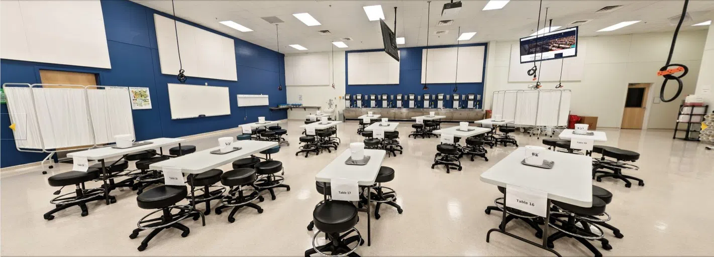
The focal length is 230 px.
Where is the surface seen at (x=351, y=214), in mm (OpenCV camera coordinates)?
(-44, 691, 1832)

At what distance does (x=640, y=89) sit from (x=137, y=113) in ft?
58.7

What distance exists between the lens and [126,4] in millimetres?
5816

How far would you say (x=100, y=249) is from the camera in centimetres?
218

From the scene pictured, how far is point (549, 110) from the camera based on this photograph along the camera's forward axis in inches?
285

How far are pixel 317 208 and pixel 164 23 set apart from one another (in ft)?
26.3

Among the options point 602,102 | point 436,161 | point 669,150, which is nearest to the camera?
point 436,161

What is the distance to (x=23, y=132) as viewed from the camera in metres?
4.25

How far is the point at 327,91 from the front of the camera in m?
12.8

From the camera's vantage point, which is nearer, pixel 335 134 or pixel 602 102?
pixel 335 134

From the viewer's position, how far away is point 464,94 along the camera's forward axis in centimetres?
1134

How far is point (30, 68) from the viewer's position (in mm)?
4480

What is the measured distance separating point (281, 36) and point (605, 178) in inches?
398

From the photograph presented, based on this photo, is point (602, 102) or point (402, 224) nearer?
point (402, 224)

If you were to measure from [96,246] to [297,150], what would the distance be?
13.2 ft

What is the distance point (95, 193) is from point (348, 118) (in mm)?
10206

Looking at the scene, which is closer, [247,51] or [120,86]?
[120,86]

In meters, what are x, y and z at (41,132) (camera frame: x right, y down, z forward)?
(-5.97, 0.07, 4.32)

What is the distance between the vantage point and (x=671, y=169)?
14.0 ft

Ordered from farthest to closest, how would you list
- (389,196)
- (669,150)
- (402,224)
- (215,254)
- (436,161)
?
(669,150) > (436,161) > (389,196) > (402,224) > (215,254)

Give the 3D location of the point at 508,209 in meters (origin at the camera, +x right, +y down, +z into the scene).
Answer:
(1.78, 0.95, 2.68)

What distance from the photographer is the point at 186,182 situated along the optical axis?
2.68 m

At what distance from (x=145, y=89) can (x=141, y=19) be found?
73.5 inches
